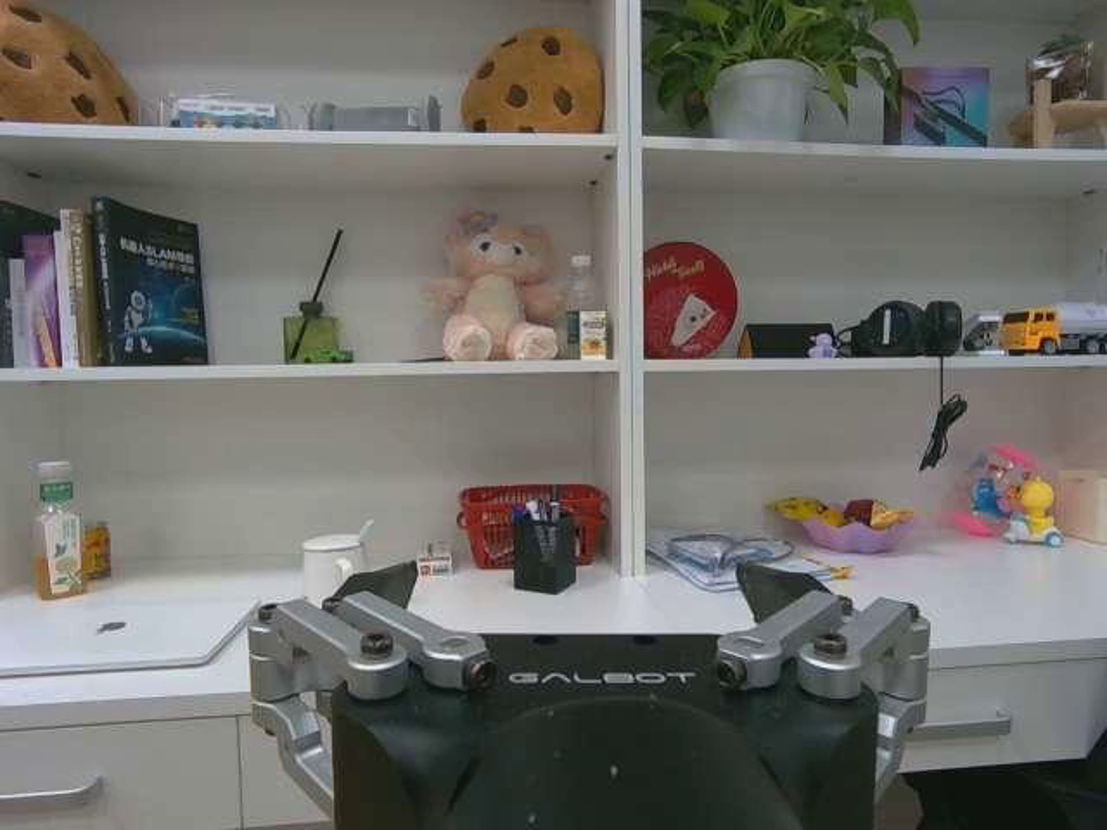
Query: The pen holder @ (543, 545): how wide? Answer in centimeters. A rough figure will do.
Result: 8 cm
